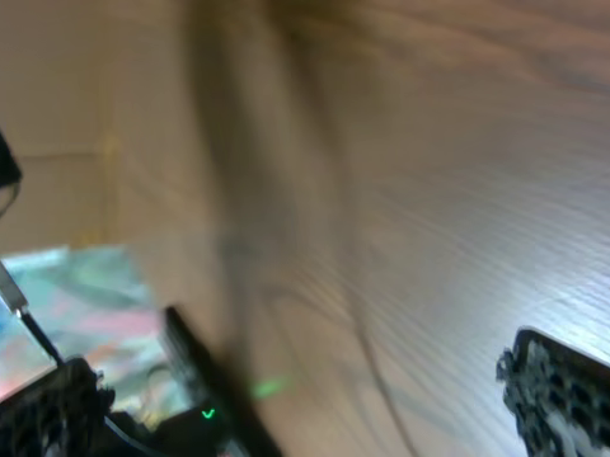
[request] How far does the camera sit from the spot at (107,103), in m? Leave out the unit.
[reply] 0.727
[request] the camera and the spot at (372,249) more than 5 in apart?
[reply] Yes.
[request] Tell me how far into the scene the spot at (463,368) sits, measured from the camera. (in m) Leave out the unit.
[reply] 0.224
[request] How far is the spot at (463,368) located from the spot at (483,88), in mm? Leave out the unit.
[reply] 143
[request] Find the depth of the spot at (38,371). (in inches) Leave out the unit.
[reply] 37.1
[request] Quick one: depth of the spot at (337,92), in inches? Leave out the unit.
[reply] 10.3
